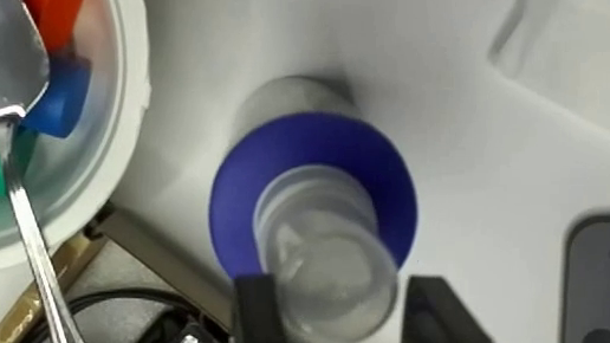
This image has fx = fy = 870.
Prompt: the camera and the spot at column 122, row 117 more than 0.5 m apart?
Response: nope

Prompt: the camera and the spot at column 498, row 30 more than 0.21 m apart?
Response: yep

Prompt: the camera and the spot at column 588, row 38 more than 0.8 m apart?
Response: nope

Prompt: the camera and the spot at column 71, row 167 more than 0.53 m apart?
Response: nope

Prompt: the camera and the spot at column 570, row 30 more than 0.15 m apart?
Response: yep

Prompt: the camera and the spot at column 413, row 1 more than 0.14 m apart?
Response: yep

